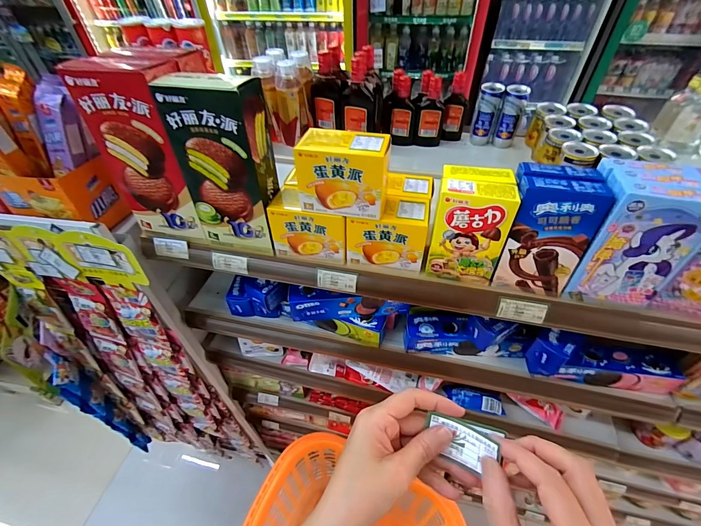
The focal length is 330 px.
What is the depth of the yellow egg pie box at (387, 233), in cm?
46.6
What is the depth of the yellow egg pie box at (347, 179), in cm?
42.2
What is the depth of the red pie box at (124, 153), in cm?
47.8
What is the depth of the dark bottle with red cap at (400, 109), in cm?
80.1
